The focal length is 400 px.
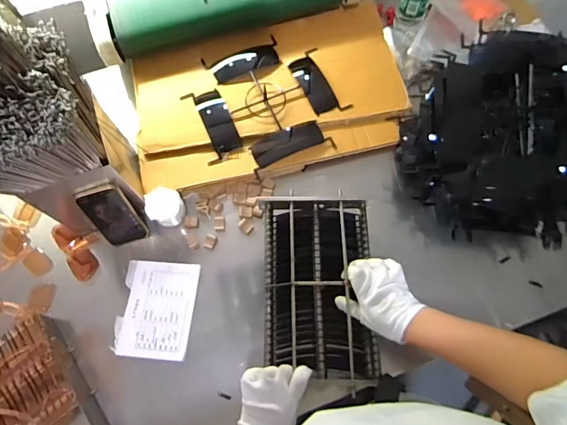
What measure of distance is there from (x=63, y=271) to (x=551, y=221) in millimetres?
937

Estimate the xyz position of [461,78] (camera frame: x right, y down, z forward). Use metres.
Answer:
(0.306, -0.231, 0.695)

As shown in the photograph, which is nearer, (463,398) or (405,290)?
(405,290)

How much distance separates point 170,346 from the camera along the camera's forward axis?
72.3 centimetres

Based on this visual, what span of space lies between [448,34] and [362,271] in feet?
1.976

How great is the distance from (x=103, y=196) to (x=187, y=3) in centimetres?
46.0

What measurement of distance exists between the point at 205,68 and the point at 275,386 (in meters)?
0.691

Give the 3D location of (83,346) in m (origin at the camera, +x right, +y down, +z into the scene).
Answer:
(-0.368, 0.247, 0.743)

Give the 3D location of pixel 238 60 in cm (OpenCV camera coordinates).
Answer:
(-11.6, -39.2, 104.4)

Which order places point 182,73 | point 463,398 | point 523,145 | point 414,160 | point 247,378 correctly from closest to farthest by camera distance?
1. point 247,378
2. point 523,145
3. point 414,160
4. point 182,73
5. point 463,398

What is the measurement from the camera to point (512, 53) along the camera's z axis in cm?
80.1

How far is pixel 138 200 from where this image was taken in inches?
29.69

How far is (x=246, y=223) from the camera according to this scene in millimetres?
812

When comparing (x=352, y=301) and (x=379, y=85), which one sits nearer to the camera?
(x=352, y=301)

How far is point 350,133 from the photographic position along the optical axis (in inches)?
33.60

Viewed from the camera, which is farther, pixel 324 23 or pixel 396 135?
pixel 324 23

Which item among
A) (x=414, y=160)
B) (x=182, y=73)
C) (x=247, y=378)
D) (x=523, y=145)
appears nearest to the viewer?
(x=247, y=378)

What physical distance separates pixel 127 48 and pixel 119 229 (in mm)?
401

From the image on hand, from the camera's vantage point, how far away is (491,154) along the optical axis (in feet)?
2.429

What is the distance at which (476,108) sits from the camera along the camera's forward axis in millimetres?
715

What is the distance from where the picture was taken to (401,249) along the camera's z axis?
92.5 centimetres

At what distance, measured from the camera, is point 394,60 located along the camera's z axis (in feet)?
2.993

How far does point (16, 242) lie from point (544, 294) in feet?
3.398
